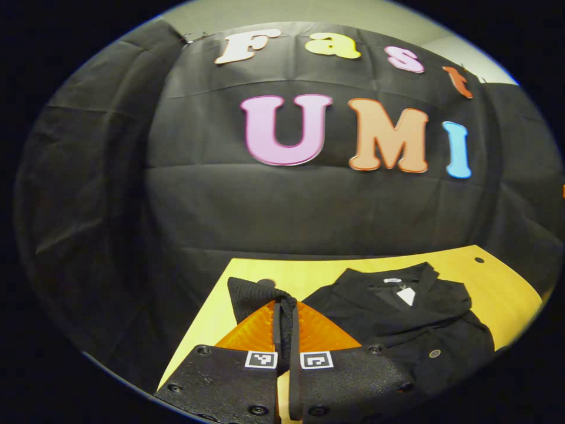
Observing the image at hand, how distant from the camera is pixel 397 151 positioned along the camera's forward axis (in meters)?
0.539

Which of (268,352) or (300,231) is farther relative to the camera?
(300,231)

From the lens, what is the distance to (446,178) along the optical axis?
53.0 centimetres

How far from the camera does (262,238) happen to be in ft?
2.135

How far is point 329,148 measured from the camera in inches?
22.38

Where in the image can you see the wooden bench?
(501, 289)

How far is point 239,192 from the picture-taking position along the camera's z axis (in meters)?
0.623

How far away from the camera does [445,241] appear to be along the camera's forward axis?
57.8cm

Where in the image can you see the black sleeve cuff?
[256,292]

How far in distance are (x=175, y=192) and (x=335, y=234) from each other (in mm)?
628

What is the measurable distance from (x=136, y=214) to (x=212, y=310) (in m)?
0.509

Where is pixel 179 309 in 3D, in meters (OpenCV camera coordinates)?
(-0.513, 0.538, 0.696)

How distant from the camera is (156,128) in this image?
0.588 metres

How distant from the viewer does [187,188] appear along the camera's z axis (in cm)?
62.7

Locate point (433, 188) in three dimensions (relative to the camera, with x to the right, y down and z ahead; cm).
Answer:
(59.0, -10.9, 55.1)

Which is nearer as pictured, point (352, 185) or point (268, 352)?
point (268, 352)

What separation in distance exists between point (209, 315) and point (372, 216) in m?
0.607

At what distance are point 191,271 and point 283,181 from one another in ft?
1.880

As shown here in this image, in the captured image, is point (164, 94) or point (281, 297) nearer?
point (281, 297)
